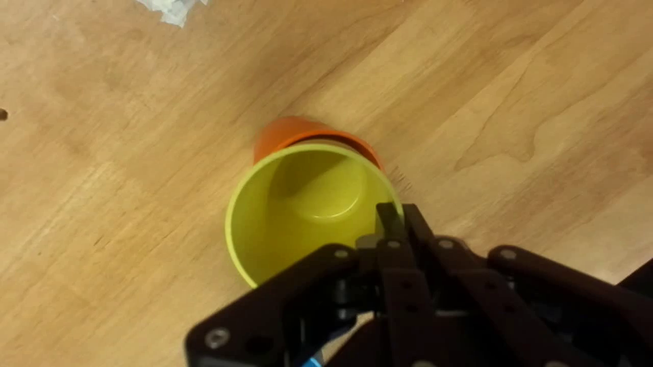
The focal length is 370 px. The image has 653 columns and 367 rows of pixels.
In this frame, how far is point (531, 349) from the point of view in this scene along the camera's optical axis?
0.074 metres

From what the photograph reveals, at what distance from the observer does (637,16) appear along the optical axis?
0.900 ft

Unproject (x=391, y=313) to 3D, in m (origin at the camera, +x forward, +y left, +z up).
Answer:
(0.087, -0.015, -0.029)

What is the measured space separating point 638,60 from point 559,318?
279 mm

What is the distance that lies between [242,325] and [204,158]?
0.216m

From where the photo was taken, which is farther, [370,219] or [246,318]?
[370,219]

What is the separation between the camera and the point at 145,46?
0.261m

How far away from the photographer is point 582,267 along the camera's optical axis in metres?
0.332

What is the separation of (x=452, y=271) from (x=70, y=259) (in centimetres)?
31.2

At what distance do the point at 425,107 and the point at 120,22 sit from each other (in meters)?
0.223

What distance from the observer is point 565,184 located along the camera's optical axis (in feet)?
1.013

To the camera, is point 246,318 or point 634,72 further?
point 634,72

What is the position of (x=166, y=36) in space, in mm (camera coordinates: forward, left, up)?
(260, 112, 104)

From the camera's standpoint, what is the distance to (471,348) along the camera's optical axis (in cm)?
8.5

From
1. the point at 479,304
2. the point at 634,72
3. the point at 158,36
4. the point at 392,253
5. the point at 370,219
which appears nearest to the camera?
the point at 479,304

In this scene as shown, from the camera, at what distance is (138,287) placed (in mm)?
312

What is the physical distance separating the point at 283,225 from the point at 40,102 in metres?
0.203

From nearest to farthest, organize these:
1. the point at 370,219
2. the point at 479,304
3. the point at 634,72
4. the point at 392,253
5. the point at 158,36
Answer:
1. the point at 479,304
2. the point at 392,253
3. the point at 370,219
4. the point at 158,36
5. the point at 634,72

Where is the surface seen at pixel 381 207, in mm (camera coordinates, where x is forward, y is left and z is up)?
(163, -23, -10)

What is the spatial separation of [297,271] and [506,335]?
2.24 inches

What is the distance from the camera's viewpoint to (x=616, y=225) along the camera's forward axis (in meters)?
0.322

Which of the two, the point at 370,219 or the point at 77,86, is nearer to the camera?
the point at 370,219

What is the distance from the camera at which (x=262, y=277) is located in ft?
0.569
